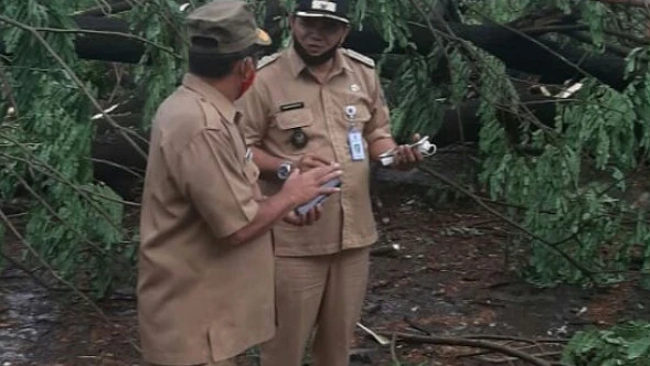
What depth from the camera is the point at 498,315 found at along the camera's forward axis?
6.06m

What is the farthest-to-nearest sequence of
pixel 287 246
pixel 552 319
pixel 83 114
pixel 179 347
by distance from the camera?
pixel 552 319, pixel 83 114, pixel 287 246, pixel 179 347

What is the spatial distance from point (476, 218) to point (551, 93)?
3.11 feet

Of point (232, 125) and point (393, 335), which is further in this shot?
point (393, 335)

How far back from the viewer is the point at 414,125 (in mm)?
6650

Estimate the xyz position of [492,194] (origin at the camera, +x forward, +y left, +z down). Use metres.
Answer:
(6.02, -0.83, 0.06)

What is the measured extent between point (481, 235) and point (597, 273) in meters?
1.23

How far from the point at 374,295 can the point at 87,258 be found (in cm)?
170

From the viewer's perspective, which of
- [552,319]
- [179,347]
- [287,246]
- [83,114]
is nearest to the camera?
[179,347]

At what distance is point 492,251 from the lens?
23.1ft

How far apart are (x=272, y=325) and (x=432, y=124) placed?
11.1 feet

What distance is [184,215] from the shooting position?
324 cm

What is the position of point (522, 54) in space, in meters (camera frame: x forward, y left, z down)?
(6.82, -1.10, -0.72)

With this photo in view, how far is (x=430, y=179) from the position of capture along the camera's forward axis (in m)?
7.96

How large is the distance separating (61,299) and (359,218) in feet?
7.88

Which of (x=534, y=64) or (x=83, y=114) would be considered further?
(x=534, y=64)

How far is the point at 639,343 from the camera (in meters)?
5.04

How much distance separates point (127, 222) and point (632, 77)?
8.60 ft

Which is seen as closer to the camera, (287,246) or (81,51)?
(287,246)

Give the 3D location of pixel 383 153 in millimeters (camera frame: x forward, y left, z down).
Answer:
(4210, -201, -101)

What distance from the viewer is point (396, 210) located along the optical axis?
7833 millimetres

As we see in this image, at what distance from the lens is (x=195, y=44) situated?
3.30 m

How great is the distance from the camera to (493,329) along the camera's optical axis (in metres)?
5.89
